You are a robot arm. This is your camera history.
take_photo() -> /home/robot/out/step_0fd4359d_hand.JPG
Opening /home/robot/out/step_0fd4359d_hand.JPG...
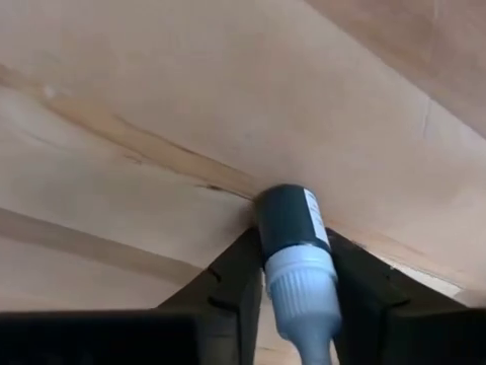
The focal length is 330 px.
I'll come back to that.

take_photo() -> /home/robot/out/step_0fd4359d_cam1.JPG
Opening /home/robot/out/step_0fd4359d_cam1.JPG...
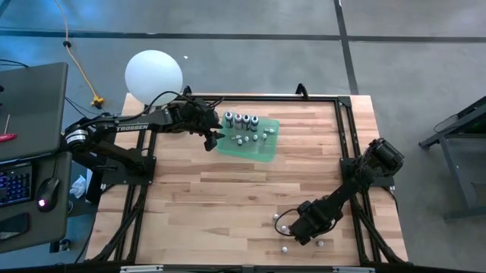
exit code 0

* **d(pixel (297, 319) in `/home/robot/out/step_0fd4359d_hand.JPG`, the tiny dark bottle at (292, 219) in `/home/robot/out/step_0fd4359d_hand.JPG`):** 2.6 centimeters
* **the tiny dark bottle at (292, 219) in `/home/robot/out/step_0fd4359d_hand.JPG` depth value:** 8.6 centimeters
